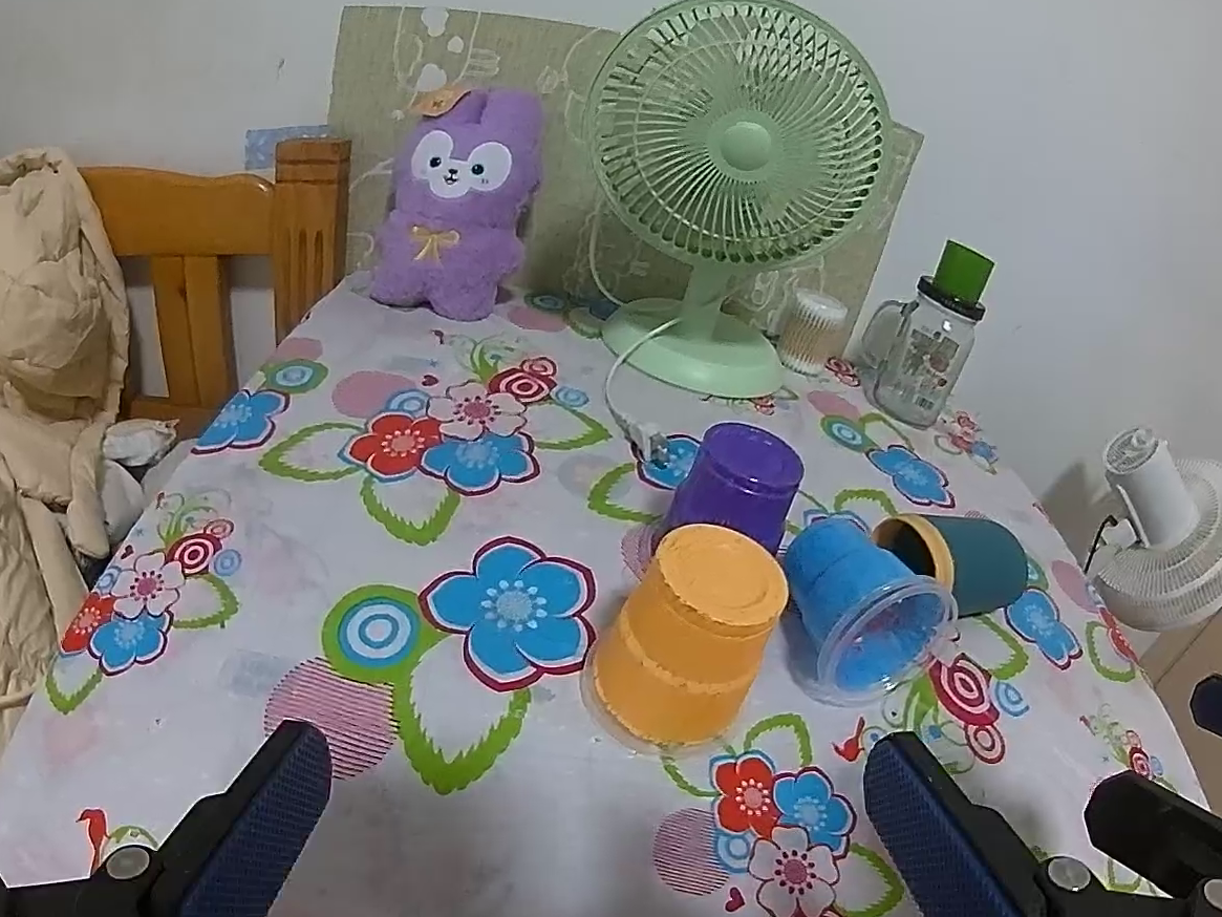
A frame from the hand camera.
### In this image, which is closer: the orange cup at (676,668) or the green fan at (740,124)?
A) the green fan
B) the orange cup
B

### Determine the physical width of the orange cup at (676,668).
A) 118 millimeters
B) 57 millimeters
B

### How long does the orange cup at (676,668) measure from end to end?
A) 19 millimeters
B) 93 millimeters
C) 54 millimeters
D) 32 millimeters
B

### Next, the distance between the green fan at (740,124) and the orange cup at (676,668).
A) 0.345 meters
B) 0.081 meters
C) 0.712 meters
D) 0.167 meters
A

